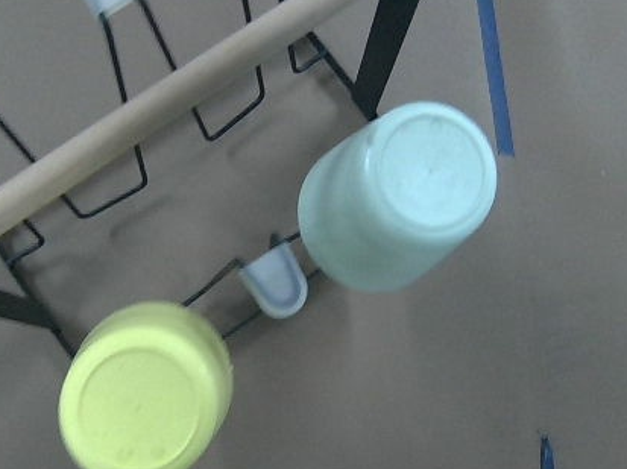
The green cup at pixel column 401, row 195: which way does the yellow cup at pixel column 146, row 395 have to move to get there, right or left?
right
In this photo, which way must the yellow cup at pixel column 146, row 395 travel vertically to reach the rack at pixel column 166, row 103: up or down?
up
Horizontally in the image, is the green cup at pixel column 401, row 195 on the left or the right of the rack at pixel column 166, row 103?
right
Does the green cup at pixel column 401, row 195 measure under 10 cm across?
yes
